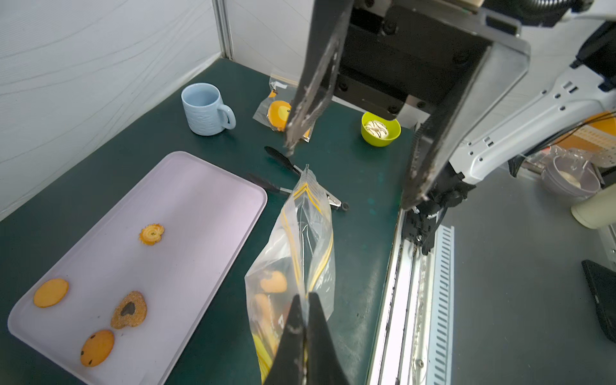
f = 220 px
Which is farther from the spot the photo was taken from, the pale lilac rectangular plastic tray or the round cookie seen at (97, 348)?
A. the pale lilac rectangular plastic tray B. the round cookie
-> A
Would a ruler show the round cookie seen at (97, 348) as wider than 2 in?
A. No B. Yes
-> A
